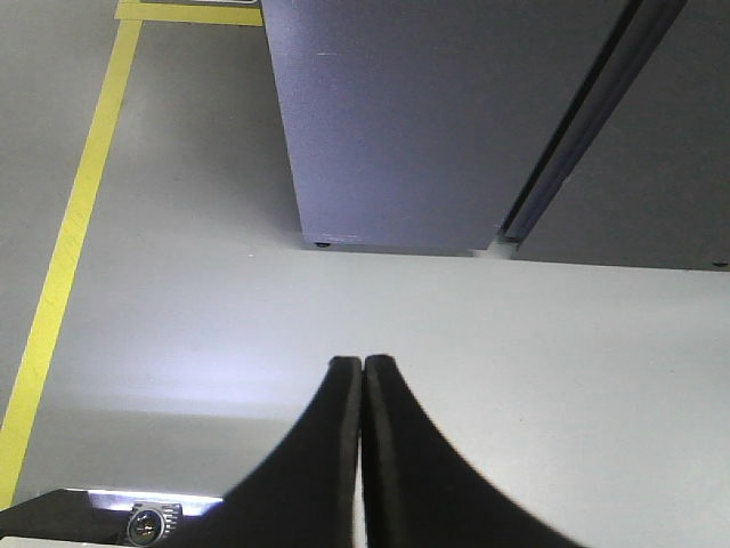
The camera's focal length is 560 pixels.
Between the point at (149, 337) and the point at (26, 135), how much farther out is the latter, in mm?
Something like 185 millimetres.
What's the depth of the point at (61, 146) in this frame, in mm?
The camera is 1252 millimetres from the point at (61, 146).
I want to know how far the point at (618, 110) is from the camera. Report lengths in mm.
About 697 millimetres.
